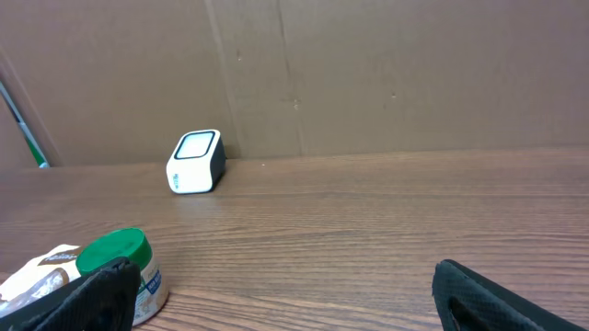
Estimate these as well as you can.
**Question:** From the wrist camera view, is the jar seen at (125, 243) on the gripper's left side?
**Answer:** yes

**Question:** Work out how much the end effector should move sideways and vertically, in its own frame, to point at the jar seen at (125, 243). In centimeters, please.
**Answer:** 17.6 centimeters to the left, then 13.4 centimeters down

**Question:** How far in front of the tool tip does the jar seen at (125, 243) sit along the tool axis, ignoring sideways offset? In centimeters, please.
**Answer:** 17.6 centimeters

